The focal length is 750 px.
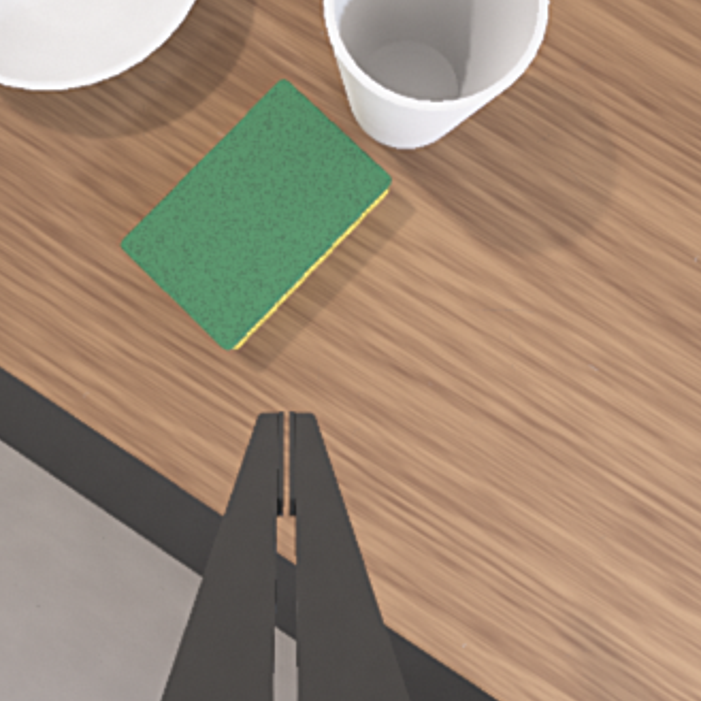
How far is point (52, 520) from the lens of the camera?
3.522 ft

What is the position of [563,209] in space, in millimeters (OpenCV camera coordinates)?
(96, -64, 342)

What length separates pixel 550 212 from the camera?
342 millimetres

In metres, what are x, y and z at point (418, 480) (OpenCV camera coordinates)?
(0.030, 0.056, 0.343)

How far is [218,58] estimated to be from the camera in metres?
0.336

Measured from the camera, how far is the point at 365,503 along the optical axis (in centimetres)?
34.3

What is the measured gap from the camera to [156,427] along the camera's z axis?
0.339 metres

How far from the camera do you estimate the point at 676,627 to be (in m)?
0.348

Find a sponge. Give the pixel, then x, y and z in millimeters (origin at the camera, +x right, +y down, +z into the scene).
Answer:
[256,214], at (-40, -58, 313)

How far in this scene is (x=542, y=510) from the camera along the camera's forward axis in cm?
34.5

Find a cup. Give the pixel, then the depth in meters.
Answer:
[431, 15], 0.311 meters

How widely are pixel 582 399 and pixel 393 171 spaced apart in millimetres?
132

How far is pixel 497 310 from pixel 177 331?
144mm

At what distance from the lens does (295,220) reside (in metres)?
0.314

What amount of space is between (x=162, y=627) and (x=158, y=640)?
36 millimetres
